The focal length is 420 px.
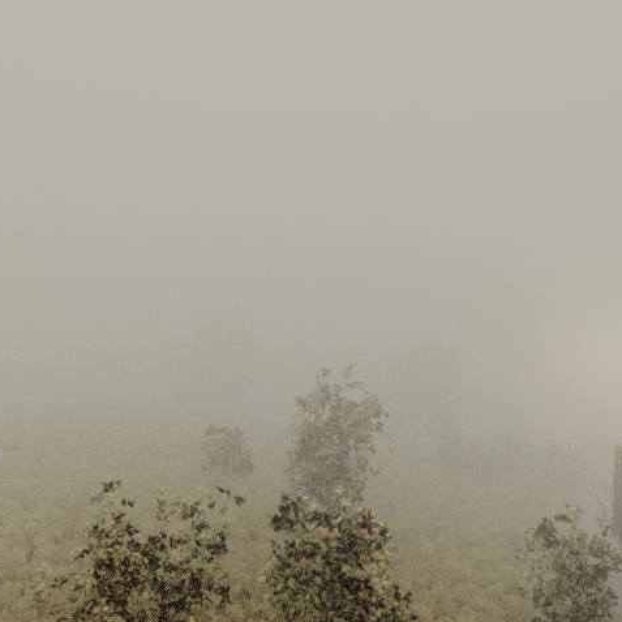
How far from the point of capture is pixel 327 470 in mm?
17304

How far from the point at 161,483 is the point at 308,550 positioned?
14.1m

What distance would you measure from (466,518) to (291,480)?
10.5m

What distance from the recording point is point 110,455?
78.7ft

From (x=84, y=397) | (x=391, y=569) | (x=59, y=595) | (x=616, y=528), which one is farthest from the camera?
(x=84, y=397)

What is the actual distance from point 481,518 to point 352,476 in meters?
10.6

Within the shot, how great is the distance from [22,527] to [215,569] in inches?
358

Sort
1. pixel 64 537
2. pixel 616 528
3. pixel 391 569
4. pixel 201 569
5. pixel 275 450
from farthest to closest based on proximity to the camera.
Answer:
pixel 275 450
pixel 616 528
pixel 391 569
pixel 64 537
pixel 201 569

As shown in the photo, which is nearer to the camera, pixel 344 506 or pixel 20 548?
pixel 344 506

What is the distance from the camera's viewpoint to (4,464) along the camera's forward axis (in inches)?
756

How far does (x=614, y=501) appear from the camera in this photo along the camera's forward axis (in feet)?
62.3

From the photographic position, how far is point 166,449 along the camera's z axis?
2960 centimetres

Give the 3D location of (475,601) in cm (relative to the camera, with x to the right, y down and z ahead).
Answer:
(500, 898, 1275)

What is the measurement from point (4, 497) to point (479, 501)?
2527cm

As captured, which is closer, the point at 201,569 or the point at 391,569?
the point at 201,569

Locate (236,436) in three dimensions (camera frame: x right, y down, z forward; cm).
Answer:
(-457, 778, 2501)

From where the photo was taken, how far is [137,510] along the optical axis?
1551cm

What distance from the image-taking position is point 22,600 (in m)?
8.95

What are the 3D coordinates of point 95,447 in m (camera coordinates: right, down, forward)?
(-13.25, 8.56, 24.86)

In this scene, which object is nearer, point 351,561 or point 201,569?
point 201,569

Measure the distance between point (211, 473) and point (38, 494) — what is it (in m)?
9.18
